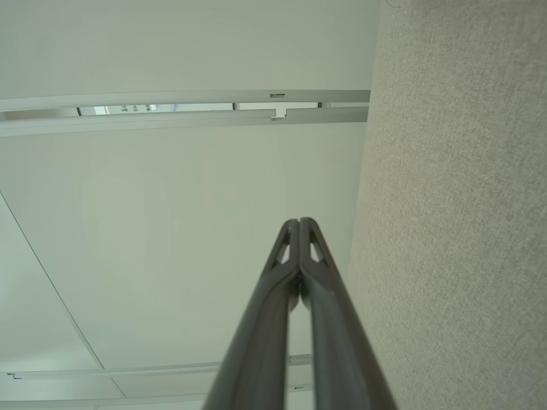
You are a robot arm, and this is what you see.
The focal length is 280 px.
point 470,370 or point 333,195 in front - point 470,370
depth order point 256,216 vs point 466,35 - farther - point 256,216
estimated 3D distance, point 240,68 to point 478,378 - 674 mm
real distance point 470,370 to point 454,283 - 59 mm
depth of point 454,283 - 191 mm
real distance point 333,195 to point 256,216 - 237 mm
